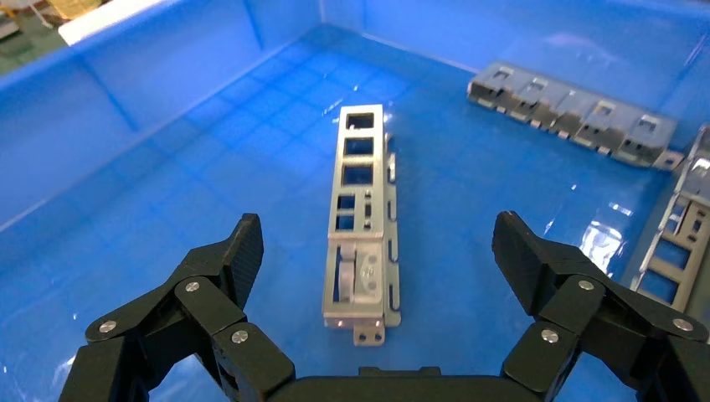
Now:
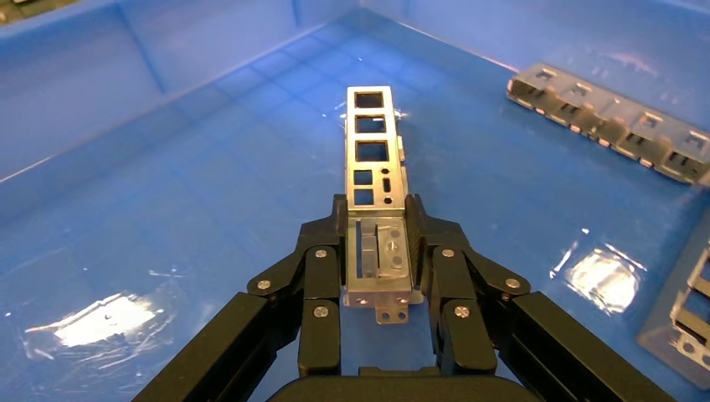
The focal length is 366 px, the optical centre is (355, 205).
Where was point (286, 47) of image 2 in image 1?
[253, 71]
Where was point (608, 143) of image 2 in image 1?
[566, 135]
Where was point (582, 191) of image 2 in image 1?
[546, 185]
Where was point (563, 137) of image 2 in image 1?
[524, 133]
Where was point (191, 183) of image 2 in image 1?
[171, 219]
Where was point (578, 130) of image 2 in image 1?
[537, 125]
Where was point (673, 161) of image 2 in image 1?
[629, 146]
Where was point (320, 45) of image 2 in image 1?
[285, 66]
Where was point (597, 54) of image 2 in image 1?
[548, 50]
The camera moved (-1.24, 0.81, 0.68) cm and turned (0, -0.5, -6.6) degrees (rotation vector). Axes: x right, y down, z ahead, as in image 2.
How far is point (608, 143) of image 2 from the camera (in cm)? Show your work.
Match in image 1: (566, 135)
Lens distortion: small
With the camera's turn undone = (566, 135) rotated by (0, 0.5, 6.6) degrees = (577, 160)
Disparity in x = 577 - 608 = -31 px
Pixels from centre = 577 - 355 = 222 px
Depth = (focal length × move right - pixels from centre × move ahead) / disparity = (366 × (-1.24) - 222 × 0.68) / (-31) = (-453.84 - 150.96) / (-31) = -604.8 / (-31) = 19.5 cm
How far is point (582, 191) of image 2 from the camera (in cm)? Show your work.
Match in image 1: (546, 185)
Lens distortion: small
With the camera's turn undone = (546, 185) rotated by (0, 0.5, 6.6) degrees = (551, 207)
Disparity in x = 551 - 582 = -31 px
Pixels from centre = 551 - 355 = 196 px
Depth = (focal length × move right - pixels from centre × move ahead) / disparity = (366 × (-1.24) - 196 × 0.68) / (-31) = (-453.84 - 133.28) / (-31) = -587.12 / (-31) = 18.9 cm
